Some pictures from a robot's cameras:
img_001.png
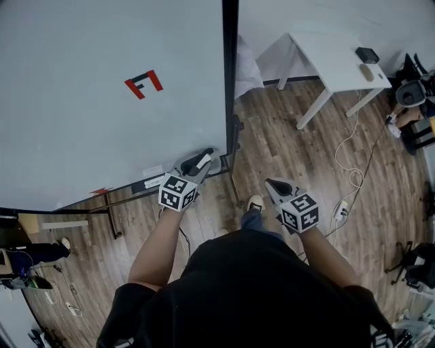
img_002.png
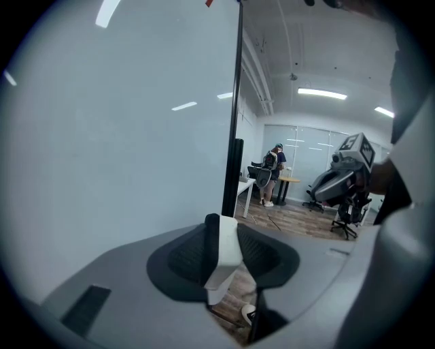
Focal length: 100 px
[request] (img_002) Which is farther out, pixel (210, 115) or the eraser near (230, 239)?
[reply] Pixel (210, 115)
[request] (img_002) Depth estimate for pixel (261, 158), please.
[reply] Around 325.2 cm
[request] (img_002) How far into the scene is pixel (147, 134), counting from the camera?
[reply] Around 6.5 cm
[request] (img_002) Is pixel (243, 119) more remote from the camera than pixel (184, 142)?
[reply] Yes
